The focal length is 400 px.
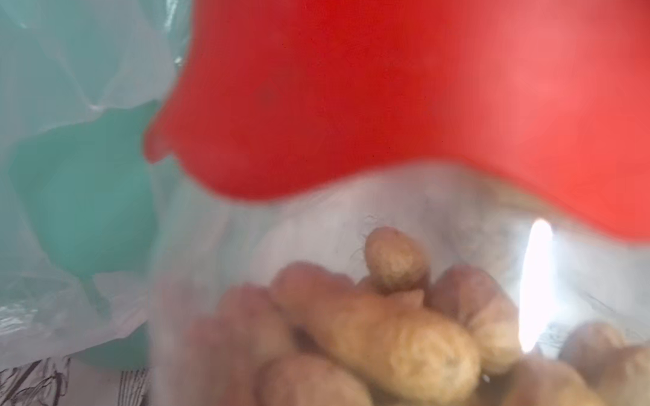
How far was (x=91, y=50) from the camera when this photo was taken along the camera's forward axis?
122mm

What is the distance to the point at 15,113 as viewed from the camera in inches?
4.73

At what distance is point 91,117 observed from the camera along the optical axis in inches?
5.28

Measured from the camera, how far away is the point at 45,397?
307mm

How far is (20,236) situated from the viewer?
0.149 meters

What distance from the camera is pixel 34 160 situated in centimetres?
13.2

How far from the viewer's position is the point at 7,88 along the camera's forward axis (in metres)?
0.115

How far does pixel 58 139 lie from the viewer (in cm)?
13.3

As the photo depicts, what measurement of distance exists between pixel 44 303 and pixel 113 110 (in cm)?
8.0

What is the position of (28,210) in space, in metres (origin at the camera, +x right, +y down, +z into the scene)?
(-0.087, 0.002, 0.143)

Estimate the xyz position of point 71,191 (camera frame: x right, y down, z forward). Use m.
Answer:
(-0.078, -0.003, 0.148)

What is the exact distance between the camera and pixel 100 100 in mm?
133

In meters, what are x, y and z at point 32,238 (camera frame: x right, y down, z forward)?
(-0.091, 0.011, 0.151)
